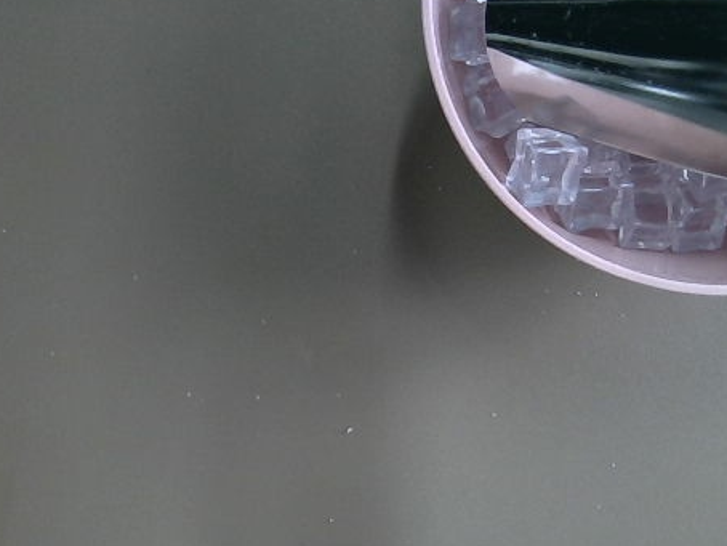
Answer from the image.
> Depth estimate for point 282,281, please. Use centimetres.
35.4 cm
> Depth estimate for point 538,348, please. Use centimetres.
34.2 cm
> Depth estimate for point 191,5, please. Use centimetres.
35.8 cm
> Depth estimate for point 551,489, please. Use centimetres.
34.2 cm
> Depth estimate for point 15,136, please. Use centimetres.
36.7 cm
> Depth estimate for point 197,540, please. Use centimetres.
35.9 cm
